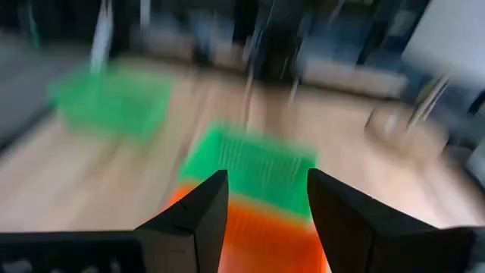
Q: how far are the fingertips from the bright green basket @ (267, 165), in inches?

9.8

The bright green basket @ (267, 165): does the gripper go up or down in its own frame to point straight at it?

down

